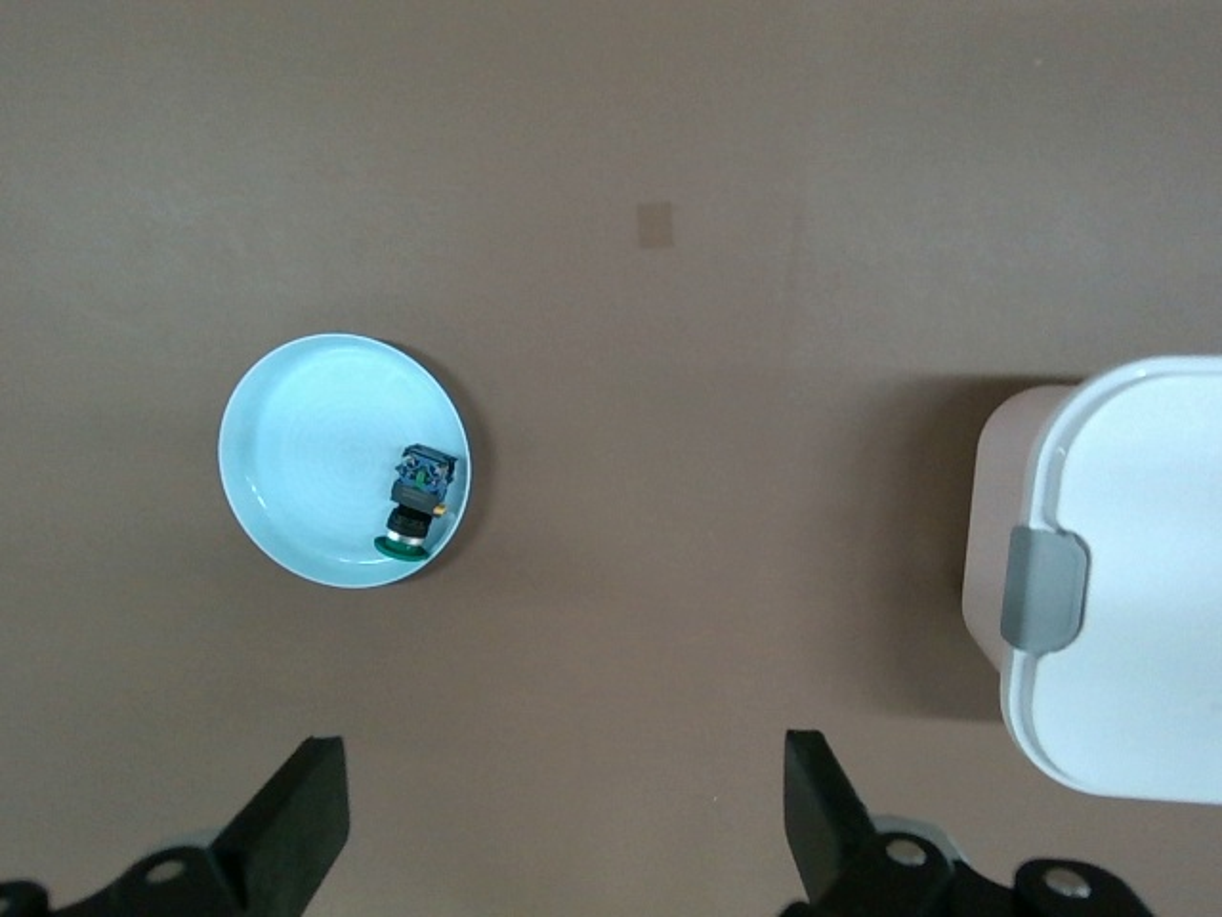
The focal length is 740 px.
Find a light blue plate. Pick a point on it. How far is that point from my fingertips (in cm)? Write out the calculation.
Where the fingertips would meet: pixel (570, 746), depth ~ 16.4 cm
Light blue plate: pixel (325, 415), depth ~ 53.8 cm
Ahead = object depth - fingertip depth = 53.8 - 16.4 = 37.4 cm
Right of the fingertips ~ -20.2 cm
Down from the fingertips ~ -10.0 cm
Straight-line distance = sqrt(ahead**2 + right**2 + down**2) = sqrt(37.4**2 + (-20.2)**2 + (-10.0)**2) = 43.7 cm
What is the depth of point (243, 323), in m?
0.534
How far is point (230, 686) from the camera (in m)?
0.583
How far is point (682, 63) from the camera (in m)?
0.483
